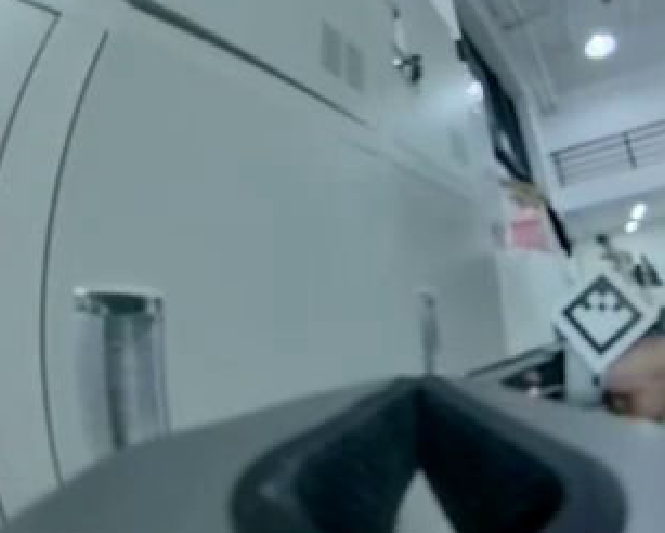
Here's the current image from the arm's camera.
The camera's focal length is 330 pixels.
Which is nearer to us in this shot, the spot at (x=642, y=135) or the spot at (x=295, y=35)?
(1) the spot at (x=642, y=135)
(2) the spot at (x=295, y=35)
2
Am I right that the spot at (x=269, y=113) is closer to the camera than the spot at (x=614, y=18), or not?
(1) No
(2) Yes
2
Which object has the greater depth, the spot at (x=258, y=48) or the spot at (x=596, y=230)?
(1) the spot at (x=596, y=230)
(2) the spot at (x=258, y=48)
1
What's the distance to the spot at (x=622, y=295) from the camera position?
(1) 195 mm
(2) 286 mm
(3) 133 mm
1
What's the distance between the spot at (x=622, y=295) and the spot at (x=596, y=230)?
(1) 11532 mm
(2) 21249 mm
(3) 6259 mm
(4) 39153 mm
3
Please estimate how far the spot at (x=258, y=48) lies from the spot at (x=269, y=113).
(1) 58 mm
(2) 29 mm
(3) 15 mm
1
